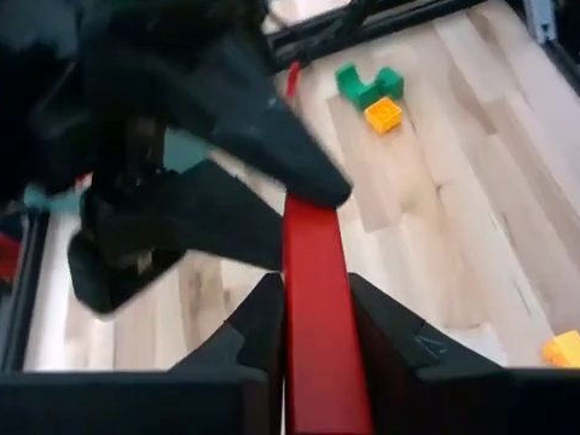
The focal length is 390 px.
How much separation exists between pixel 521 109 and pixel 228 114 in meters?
0.473

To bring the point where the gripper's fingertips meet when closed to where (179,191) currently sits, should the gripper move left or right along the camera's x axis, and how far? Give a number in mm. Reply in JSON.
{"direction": "left", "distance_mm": 50}

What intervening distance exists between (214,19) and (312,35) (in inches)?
20.71

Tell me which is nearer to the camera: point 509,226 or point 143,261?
point 143,261

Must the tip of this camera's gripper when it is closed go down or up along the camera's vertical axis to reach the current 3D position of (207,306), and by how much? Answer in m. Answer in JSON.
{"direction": "down", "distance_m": 0.083}

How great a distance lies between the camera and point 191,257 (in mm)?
487

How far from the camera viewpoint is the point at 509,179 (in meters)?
0.431

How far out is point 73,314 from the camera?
493 mm

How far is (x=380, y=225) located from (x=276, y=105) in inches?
13.63

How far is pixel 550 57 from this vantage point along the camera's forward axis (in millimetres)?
492

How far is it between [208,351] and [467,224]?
408 millimetres

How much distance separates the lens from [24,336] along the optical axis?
1.609 ft

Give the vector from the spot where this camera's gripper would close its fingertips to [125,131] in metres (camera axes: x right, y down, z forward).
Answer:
(-0.068, -0.052, 0.032)

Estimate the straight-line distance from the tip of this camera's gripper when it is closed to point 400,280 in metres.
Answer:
0.321

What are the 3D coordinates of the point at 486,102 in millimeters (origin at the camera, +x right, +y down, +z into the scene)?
(240, -141, 485)

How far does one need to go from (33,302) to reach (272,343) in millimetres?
574

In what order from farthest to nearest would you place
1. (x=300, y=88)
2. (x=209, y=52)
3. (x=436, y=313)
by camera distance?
(x=300, y=88) > (x=436, y=313) > (x=209, y=52)

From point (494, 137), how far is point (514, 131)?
0.072ft

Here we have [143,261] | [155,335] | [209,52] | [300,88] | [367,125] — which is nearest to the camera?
[209,52]

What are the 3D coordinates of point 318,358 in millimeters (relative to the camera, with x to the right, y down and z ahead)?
(6, 28, 77)

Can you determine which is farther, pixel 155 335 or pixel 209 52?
pixel 155 335

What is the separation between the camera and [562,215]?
39.8 centimetres

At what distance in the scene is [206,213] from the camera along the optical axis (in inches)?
5.60

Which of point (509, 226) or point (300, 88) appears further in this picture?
point (300, 88)

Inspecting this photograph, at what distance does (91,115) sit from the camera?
13.1cm

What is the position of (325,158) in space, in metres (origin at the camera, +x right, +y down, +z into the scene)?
(0.010, -0.017, 0.113)

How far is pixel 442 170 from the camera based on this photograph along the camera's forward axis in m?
0.456
